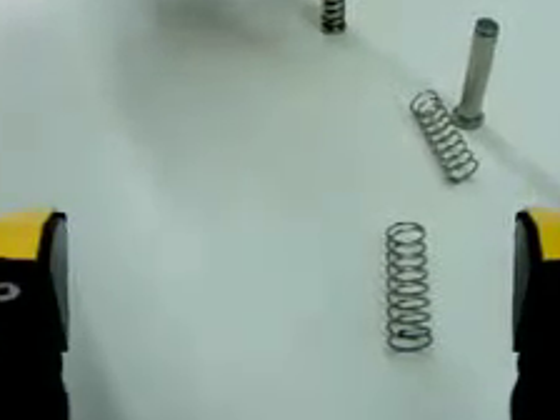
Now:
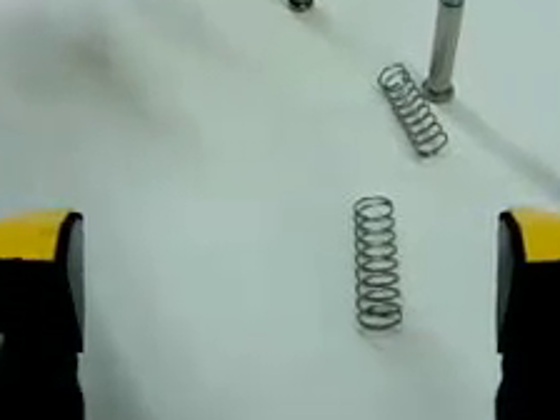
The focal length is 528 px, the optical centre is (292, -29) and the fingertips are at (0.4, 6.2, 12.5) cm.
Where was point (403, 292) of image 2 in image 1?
[433, 316]
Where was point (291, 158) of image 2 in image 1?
[322, 181]
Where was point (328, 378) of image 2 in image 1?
[353, 397]
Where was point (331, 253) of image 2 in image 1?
[360, 276]
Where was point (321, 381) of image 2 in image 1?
[345, 400]
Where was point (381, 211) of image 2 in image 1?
[413, 236]
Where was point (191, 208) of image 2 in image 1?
[220, 228]
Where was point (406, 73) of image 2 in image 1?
[438, 100]
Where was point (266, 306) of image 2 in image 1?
[296, 326]
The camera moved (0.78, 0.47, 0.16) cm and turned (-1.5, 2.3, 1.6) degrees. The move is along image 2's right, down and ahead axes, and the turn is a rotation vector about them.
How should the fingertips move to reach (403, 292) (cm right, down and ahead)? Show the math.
Match in image 1: (433, 316)
Lens distortion: too large to triangulate
Estimated depth ≈ 15.9 cm
Right of the camera ≈ 3.9 cm
Down from the camera ≈ 11.4 cm
Offset = (right, down, depth) − fingertips = (3.9, 11.4, 15.9) − (0.4, 6.2, 12.5) = (3.5, 5.2, 3.4) cm
Would the fingertips close on that exact spot? no
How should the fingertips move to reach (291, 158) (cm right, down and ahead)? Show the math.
Match in image 1: (322, 181)
Lens distortion: too large to triangulate
Estimated depth ≈ 22.0 cm
Right of the camera ≈ -0.1 cm
Down from the camera ≈ 8.2 cm
Offset = (right, down, depth) − fingertips = (-0.1, 8.2, 22.0) − (0.4, 6.2, 12.5) = (-0.5, 2.0, 9.5) cm
Would the fingertips close on that exact spot? no
